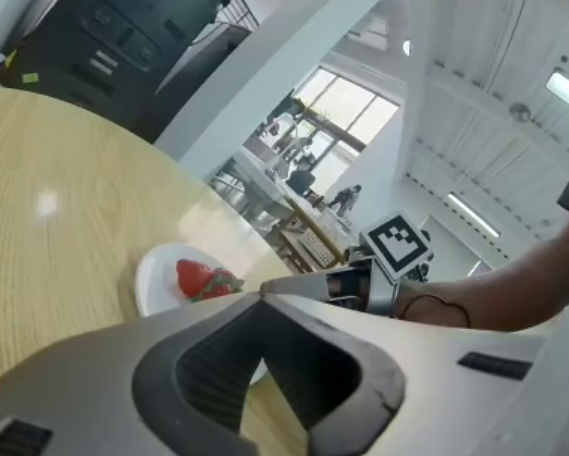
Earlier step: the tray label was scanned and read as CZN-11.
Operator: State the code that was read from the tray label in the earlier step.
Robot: The tray label was read as CZN-11.
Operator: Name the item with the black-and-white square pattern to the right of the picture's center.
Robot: A fiducial marker tag
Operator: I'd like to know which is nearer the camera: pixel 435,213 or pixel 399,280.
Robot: pixel 399,280
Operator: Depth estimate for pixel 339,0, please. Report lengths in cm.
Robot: 59.1
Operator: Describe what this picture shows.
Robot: A tilted wrist-level view shows a gripper near a white plate with red strawberries on a light wooden table, with a person's arm at the right and a bright, high-ceilinged room behind.
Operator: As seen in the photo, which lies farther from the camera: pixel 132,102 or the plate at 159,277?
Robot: pixel 132,102
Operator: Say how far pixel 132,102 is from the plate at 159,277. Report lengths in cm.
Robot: 92.4
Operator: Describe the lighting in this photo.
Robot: The scene is brightly lit, with daylight from the windows and ceiling lights overhead.
